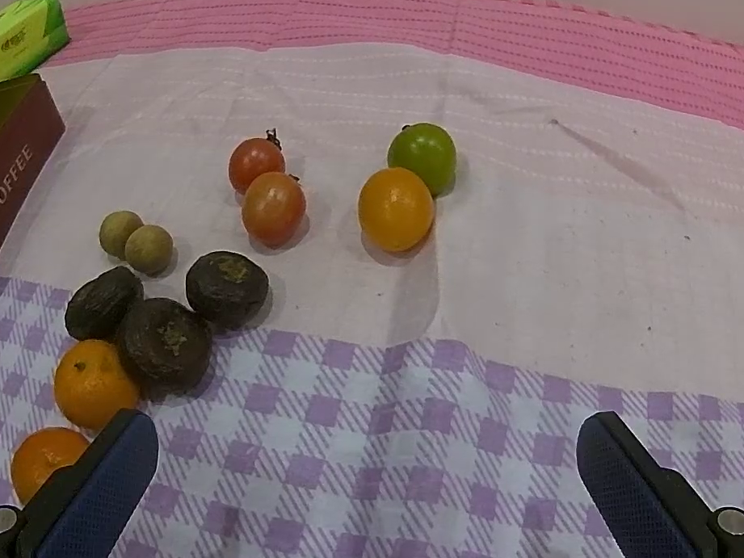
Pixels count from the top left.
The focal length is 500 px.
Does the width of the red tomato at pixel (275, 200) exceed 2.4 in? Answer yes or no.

no

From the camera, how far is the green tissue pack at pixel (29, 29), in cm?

around 38.2 cm

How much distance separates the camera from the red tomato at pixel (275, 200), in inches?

around 9.0 in

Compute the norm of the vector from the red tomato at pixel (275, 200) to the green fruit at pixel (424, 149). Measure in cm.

around 7.6 cm

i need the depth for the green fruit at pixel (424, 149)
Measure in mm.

around 240 mm

